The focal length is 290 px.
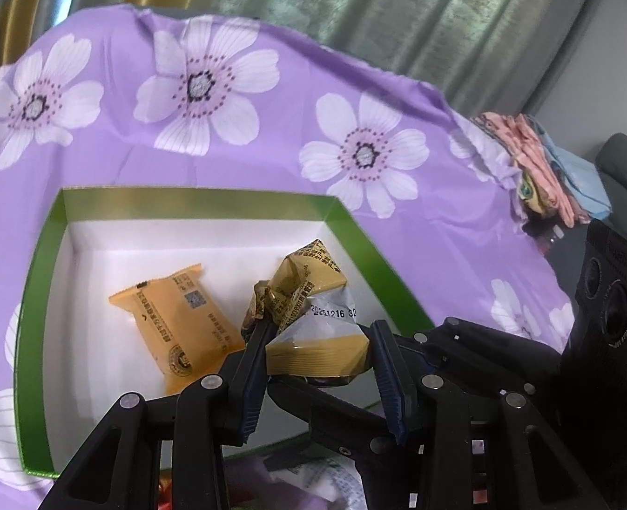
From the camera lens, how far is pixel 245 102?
374 mm

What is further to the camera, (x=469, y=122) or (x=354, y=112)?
(x=469, y=122)

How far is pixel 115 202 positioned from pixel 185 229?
69mm

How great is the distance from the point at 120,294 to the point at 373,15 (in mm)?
962

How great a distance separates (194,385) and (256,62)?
42.7 cm

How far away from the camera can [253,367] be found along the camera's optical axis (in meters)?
0.087

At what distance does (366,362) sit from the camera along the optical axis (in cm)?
10.8

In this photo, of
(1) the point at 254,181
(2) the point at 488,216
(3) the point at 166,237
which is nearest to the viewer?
(3) the point at 166,237

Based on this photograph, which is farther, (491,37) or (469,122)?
(491,37)

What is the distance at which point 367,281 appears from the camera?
0.845ft

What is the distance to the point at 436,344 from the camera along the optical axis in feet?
0.400

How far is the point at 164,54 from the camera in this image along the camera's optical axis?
274mm

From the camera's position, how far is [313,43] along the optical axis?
0.343m

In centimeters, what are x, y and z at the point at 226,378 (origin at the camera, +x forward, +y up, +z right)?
(8.2, -3.9, -2.8)

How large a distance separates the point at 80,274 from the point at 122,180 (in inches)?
5.35

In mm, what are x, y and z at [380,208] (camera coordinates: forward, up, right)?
(439, 73, 104)

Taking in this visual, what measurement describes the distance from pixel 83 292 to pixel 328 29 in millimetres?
851

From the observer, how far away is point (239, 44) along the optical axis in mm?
330

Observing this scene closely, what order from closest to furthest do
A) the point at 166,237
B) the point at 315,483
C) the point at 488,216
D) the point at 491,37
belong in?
the point at 315,483 < the point at 166,237 < the point at 488,216 < the point at 491,37

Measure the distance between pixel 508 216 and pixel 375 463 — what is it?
731mm

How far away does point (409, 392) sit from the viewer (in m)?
0.073

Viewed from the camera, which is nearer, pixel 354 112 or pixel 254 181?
pixel 254 181

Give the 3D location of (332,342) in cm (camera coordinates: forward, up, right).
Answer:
(10.3, -3.3, 0.7)
